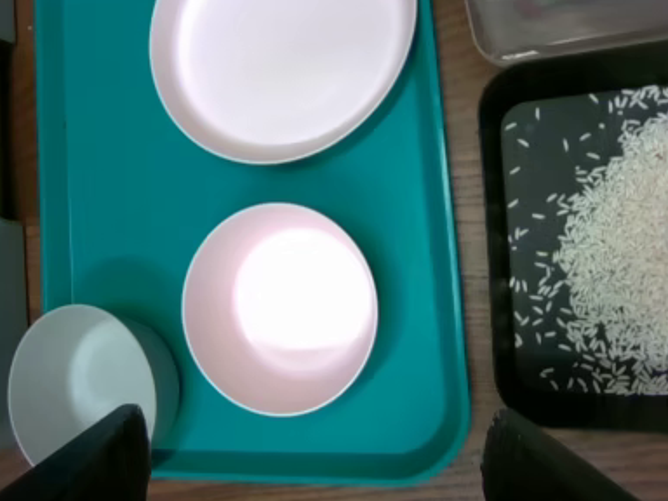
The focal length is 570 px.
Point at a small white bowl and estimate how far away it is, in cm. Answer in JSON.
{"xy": [280, 312], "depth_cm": 35.6}
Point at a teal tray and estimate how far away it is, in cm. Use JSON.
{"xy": [138, 192], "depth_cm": 41.5}
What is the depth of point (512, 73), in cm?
32.7
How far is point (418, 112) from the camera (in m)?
0.348
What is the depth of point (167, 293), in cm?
40.0
